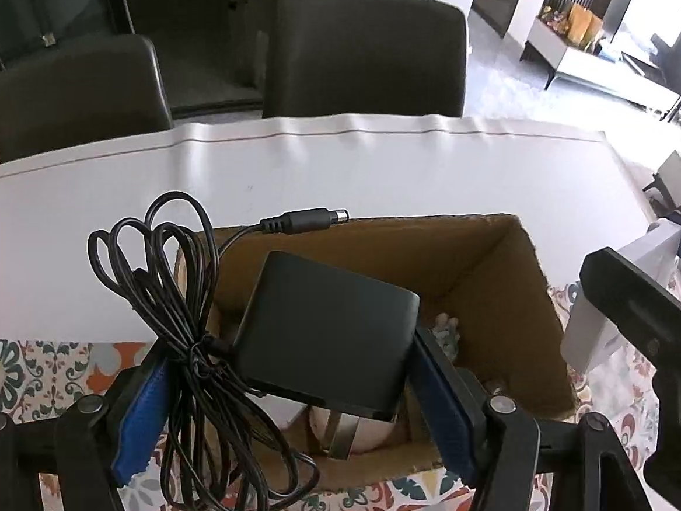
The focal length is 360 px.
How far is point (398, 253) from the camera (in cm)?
25.0
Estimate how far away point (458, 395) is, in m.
0.076
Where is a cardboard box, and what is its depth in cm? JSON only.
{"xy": [472, 268], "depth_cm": 28.6}
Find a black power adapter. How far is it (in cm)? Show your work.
Position in the image: (323, 334)
Edges: (307, 403), (344, 270)
Apparent span = √((344 − 307)² + (403 − 270)²) = 138 px
Actual span ≈ 4.1 cm
Distance from the camera = focal length × actual span / apparent span = 360 × 4.1 / 138 = 10.7 cm
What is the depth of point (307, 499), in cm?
25.8
